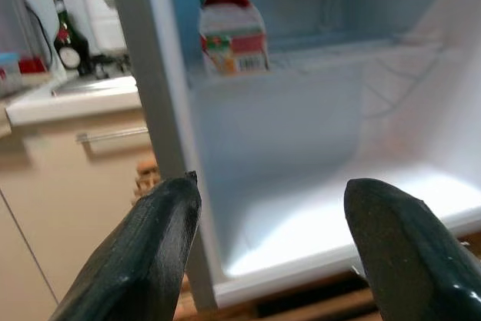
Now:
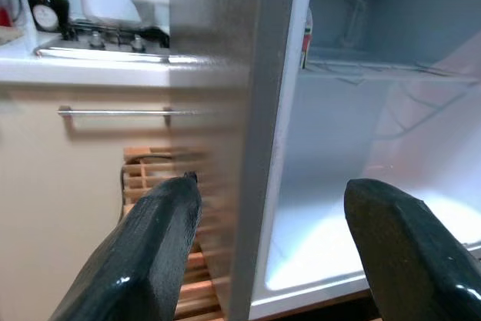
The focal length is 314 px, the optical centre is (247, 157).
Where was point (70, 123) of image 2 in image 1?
[88, 147]
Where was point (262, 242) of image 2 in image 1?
[207, 236]
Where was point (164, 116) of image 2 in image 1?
hidden
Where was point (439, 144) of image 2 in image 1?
[426, 115]
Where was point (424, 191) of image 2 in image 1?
[419, 166]
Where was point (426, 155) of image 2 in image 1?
[417, 129]
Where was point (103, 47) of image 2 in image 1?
[107, 76]
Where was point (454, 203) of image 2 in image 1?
[448, 175]
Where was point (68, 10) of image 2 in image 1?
[87, 47]
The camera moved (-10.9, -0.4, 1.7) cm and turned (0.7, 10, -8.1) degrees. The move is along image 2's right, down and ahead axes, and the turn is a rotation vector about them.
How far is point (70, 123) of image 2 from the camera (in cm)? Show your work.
Match in image 1: (88, 147)
Lens distortion: small
Without the rotation = (88, 147) rotated by (-0.7, -10, 8.1) degrees = (15, 121)
Shift in x = 15 - 70 = -55 px
Pixels from centre = 15 - 247 = -232 px
Depth = (focal length * move right - pixels from centre * move ahead) / shift = (314 * (-10.9) - (-232) * 1.7) / (-55) = (-3422.6 - (-394.4)) / (-55) = -3028.2 / (-55) = 55.1 cm
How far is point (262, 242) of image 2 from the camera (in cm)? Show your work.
Match in image 1: (207, 236)
Lens distortion: small
Without the rotation = (207, 236) rotated by (-0.7, -10, 8.1) degrees = (138, 233)
Shift in x = 138 - 262 = -124 px
Pixels from centre = 138 - 247 = -109 px
Depth = (focal length * move right - pixels from centre * move ahead) / shift = (314 * (-10.9) - (-109) * 1.7) / (-124) = (-3422.6 - (-185.3)) / (-124) = -3237.3 / (-124) = 26.1 cm
